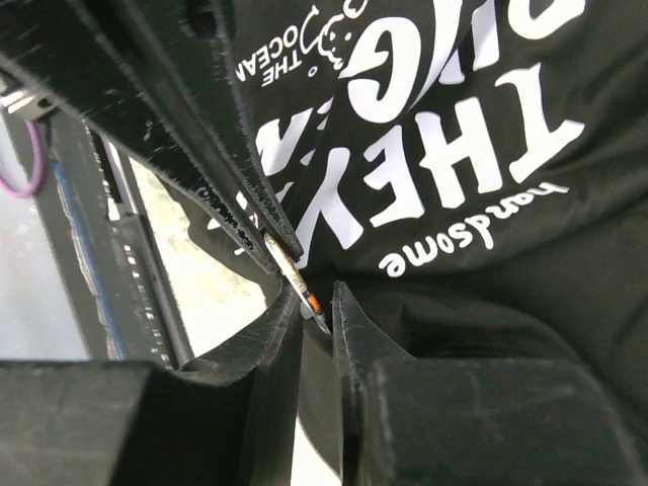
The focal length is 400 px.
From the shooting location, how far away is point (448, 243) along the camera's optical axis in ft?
0.58

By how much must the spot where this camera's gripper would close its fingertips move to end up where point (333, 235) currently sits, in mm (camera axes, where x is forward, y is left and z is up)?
(43, -6, 21)

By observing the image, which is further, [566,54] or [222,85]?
[566,54]

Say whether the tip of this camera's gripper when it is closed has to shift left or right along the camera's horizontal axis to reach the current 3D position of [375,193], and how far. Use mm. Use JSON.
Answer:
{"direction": "right", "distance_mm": 26}

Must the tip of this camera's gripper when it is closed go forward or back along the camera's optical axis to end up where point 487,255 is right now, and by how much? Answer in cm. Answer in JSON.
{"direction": "forward", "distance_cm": 2.6}

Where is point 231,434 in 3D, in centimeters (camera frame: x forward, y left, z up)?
(5.6, 1.4, -2.7)

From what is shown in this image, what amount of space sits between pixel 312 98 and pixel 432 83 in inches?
2.80

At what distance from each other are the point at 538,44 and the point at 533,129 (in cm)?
3.6

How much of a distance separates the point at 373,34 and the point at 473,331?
0.16m

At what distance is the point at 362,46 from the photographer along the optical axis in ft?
0.68

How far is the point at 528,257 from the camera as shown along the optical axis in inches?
7.27

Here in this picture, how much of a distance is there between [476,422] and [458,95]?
0.18m

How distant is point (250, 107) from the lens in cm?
25.8

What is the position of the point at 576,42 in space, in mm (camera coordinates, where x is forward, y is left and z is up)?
(167, -104, 84)

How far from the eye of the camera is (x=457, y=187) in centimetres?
19.1

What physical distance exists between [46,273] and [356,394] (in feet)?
1.61

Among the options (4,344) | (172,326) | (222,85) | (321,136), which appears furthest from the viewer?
(4,344)

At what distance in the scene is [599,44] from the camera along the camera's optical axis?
16.4cm

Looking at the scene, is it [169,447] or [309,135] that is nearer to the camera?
[169,447]

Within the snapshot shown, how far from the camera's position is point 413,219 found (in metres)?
0.18

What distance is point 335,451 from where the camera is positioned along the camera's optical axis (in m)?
0.24

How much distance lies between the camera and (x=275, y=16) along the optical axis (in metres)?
0.24

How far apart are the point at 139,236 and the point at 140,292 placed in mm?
50

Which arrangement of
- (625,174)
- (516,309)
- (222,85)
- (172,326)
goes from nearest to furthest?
(222,85), (625,174), (516,309), (172,326)

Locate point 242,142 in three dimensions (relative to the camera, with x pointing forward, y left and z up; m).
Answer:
(0.106, 0.024, 0.026)

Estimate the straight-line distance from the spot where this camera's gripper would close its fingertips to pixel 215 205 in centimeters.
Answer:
5.4
